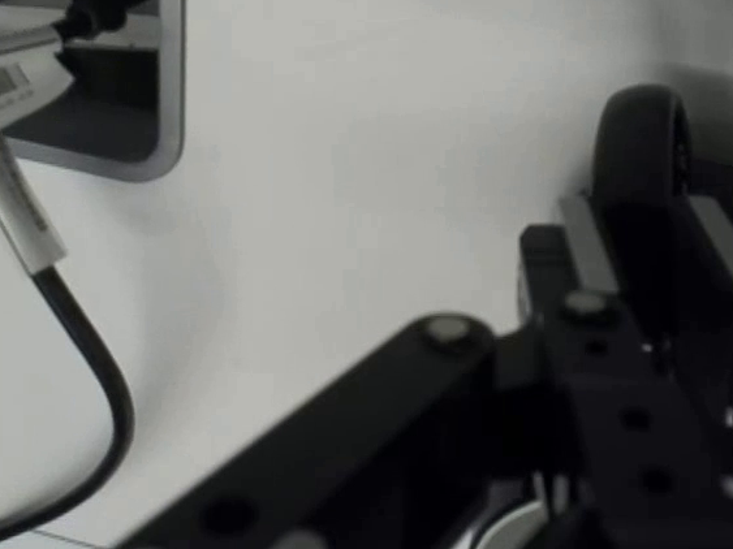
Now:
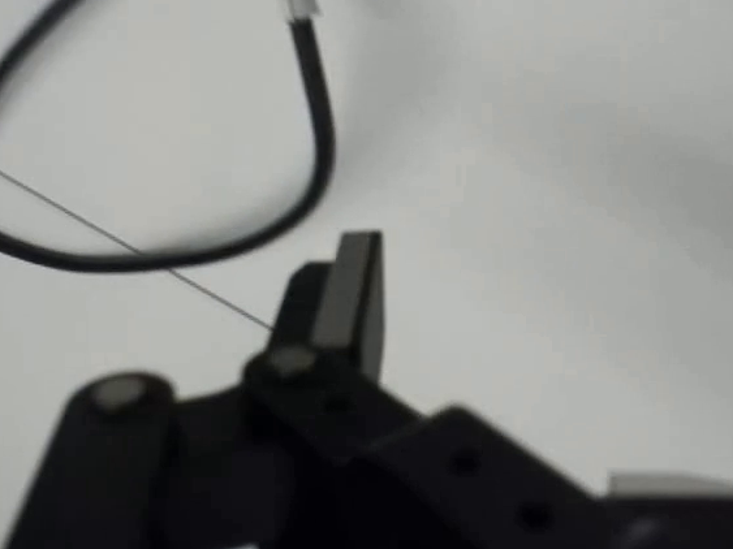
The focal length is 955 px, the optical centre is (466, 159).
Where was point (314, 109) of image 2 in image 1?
[86, 352]
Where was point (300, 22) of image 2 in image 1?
[42, 274]
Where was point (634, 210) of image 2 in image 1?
hidden
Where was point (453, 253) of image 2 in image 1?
hidden
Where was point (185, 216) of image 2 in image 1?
[29, 473]
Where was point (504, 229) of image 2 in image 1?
hidden
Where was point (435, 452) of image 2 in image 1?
on the gripper
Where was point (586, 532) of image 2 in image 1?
on the gripper
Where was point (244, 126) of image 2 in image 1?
[57, 371]
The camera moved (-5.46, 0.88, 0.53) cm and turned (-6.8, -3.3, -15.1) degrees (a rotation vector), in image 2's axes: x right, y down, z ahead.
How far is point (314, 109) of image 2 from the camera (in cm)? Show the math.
In image 1: (86, 352)
Lens distortion: small
With the camera's turn undone = (86, 352) rotated by (6.8, 3.3, 15.1) degrees = (130, 140)
Disparity in x = 130 - 314 = -184 px
Pixels from centre = 130 - 466 = -336 px
Depth = (focal length · move right - pixels from centre · move ahead) / disparity = (955 · (-5.46) - (-336) · 0.53) / (-184) = (-5214.3 - (-178.08)) / (-184) = -5036.22 / (-184) = 27.4 cm
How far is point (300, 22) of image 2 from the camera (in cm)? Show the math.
In image 1: (42, 274)
Lens distortion: small
With the camera's turn undone = (42, 274) rotated by (6.8, 3.3, 15.1) degrees = (106, 56)
Disparity in x = 106 - 300 = -194 px
Pixels from centre = 106 - 466 = -360 px
Depth = (focal length · move right - pixels from centre · move ahead) / disparity = (955 · (-5.46) - (-360) · 0.53) / (-194) = (-5214.3 - (-190.8)) / (-194) = -5023.5 / (-194) = 25.9 cm
